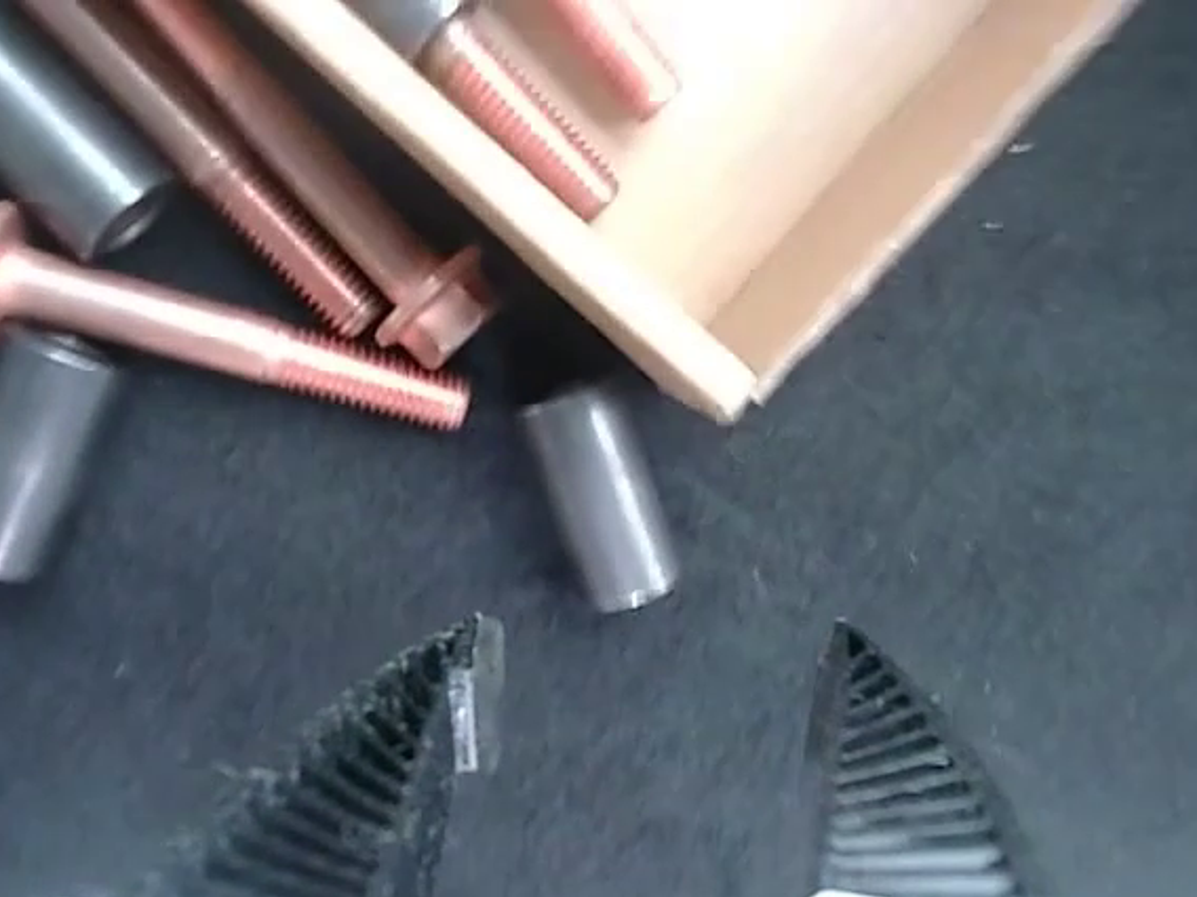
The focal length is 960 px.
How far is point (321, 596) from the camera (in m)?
0.168
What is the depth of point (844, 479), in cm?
17.6
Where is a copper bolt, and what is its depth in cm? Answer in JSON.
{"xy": [91, 41], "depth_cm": 14.1}
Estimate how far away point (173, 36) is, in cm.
14.2
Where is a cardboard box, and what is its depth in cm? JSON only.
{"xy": [827, 125], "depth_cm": 16.3}
